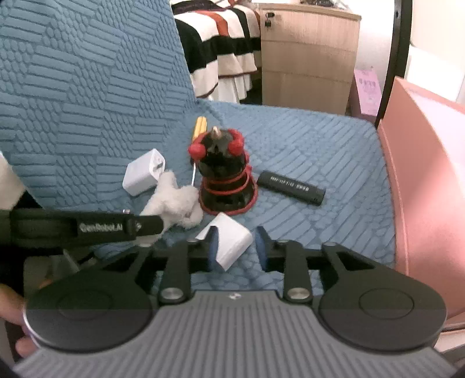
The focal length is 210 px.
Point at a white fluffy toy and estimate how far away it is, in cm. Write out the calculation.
Pixel: (178, 206)
Endpoints: (146, 203), (191, 227)
Apparent span = √((191 − 146)² + (227 − 203)²) = 51 px
Actual span ≈ 5.5 cm
Depth = focal length × actual span ÷ apparent span = 210 × 5.5 ÷ 51 = 22.6 cm
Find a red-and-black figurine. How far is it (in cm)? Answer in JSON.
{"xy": [228, 189], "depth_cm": 23.8}
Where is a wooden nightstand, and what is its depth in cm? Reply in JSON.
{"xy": [309, 44], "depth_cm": 70.5}
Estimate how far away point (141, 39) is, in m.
0.263
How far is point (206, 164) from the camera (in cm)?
21.8
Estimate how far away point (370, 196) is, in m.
0.237
